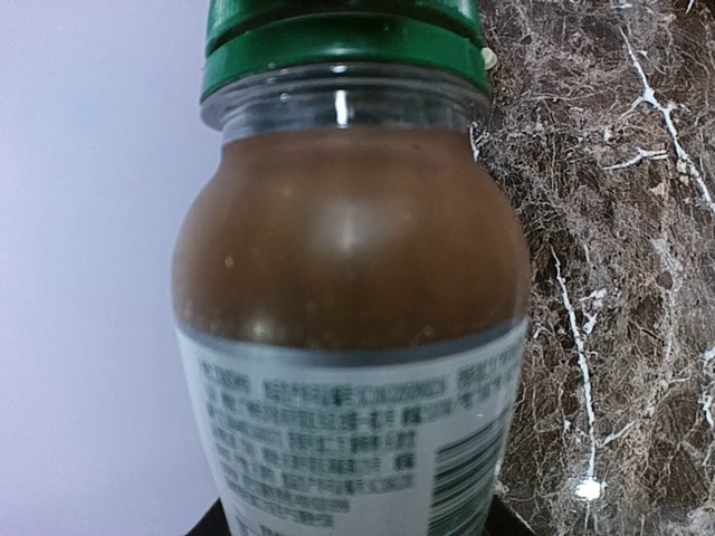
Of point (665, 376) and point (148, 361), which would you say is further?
point (148, 361)

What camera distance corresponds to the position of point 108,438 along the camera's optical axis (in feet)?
1.513

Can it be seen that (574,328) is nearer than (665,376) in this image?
No

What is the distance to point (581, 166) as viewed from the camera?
0.330m

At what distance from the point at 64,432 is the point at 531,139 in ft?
2.373

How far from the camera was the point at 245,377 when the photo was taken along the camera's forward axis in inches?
1.77

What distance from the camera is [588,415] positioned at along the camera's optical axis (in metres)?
0.285

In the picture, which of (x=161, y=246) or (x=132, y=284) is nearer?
(x=132, y=284)

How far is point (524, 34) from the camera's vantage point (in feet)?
1.289

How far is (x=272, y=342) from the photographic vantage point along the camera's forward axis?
4.3cm

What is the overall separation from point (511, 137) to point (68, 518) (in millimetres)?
808

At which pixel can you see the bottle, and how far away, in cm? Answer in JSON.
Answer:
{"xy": [348, 257], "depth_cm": 4.3}

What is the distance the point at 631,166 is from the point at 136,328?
661 millimetres

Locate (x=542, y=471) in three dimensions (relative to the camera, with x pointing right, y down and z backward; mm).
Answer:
(188, 196, -302)

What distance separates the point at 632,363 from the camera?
26.6cm

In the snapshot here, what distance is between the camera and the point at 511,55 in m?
0.405

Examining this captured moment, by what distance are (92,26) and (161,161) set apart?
0.288m

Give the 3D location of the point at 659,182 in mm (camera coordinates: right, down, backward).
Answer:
(289, -80, -268)
